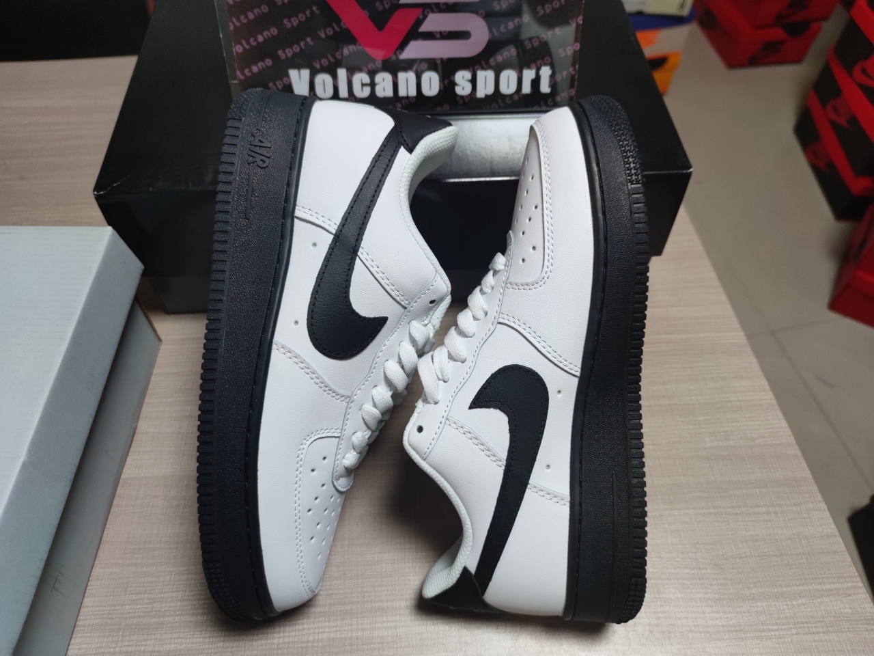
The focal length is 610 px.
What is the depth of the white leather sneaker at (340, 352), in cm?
33.1
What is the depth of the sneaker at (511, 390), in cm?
34.1
